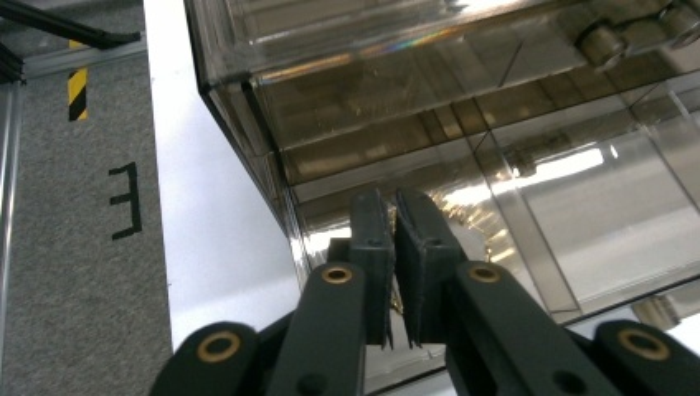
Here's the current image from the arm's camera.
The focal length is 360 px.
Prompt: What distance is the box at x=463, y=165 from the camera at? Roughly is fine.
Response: 7 inches

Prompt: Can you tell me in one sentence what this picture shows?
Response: A dark two-fingered gripper reaches toward a clear plastic container with compartments on a white surface, with grey floor visible to the left.

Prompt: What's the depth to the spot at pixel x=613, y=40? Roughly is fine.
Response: 4 inches

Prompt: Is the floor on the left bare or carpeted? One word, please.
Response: Carpeted

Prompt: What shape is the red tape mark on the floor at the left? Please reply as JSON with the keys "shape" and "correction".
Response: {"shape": "like a backwards letter E", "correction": "the tape mark is black, not red"}

